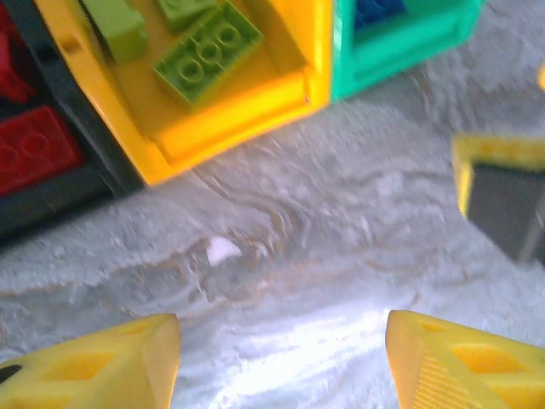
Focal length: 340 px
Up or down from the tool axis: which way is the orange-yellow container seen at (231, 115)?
up
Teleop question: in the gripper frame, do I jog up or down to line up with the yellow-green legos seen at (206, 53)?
up
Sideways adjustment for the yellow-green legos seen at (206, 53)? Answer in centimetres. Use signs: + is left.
+4.5
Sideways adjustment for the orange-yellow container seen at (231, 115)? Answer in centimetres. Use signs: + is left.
+2.8
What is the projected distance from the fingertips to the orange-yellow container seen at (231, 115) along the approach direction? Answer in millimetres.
120
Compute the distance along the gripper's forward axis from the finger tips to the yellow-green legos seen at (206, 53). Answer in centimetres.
15.1
